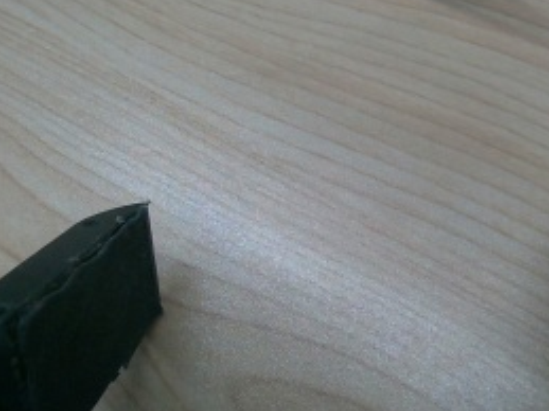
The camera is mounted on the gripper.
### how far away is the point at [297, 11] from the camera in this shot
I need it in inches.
5.2 in.

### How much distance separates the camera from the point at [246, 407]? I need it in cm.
9.1 cm.

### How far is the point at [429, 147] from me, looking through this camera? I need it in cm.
11.0 cm.

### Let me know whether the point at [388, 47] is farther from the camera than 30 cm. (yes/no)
No.

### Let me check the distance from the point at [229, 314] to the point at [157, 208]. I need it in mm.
31 mm.

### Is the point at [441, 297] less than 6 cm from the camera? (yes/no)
No.

